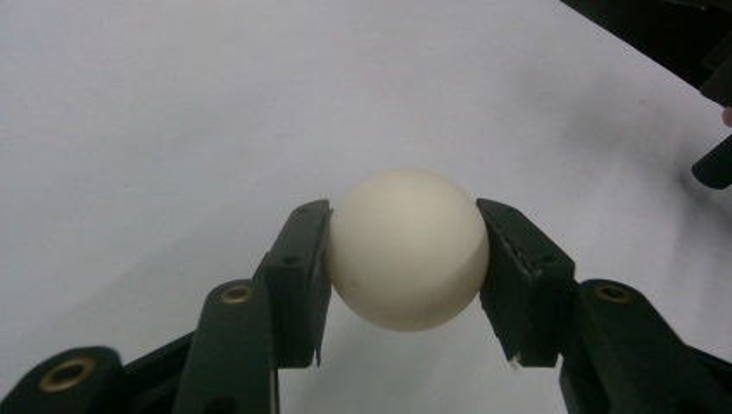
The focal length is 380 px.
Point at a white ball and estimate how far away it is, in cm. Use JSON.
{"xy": [408, 237], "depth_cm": 7.2}
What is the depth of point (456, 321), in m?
0.175
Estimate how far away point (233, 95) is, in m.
0.210
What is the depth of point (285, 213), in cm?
18.0
